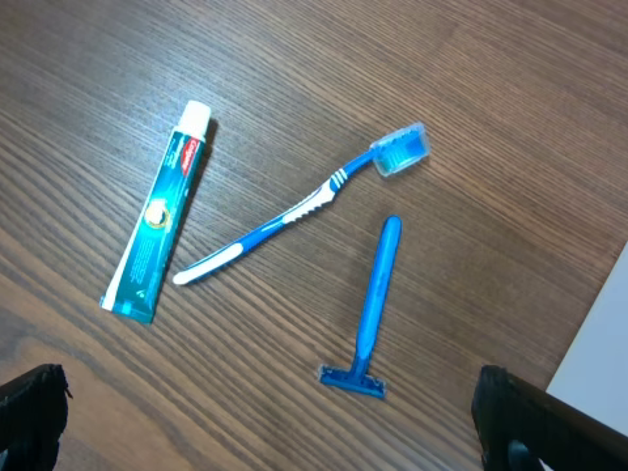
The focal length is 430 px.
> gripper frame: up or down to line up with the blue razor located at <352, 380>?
down
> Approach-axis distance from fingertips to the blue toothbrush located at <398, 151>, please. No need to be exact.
198 mm
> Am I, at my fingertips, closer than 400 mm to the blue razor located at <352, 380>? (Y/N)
Y
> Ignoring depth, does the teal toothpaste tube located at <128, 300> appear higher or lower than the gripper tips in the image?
higher
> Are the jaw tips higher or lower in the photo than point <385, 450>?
higher
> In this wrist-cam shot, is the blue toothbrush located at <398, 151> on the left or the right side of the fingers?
right
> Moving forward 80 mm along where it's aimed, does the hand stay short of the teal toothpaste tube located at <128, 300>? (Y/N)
Y
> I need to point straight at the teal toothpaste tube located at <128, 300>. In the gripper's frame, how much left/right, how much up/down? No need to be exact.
92 mm to the left, 84 mm down
